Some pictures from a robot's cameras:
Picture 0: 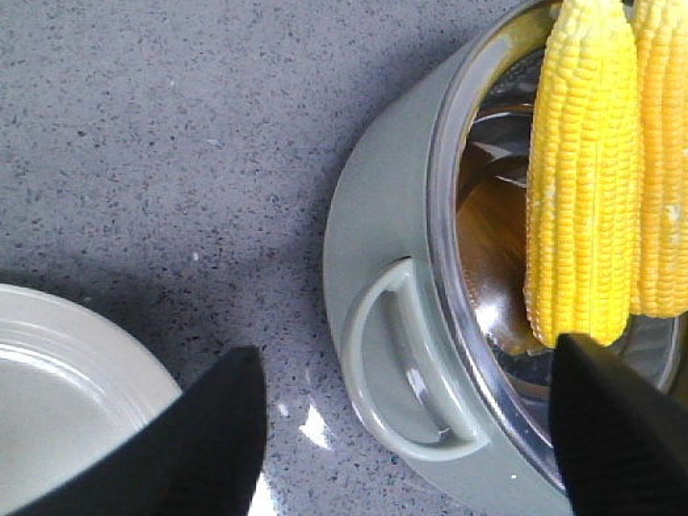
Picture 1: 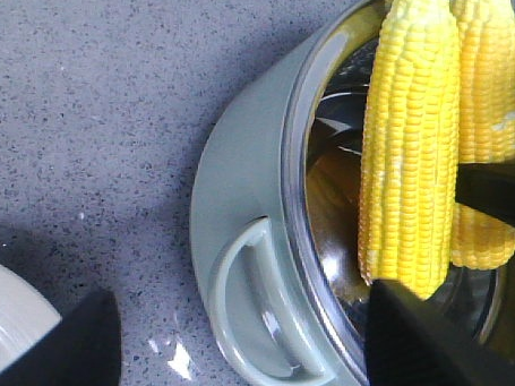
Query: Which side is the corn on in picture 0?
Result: right
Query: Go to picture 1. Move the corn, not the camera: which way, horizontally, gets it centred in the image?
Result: left
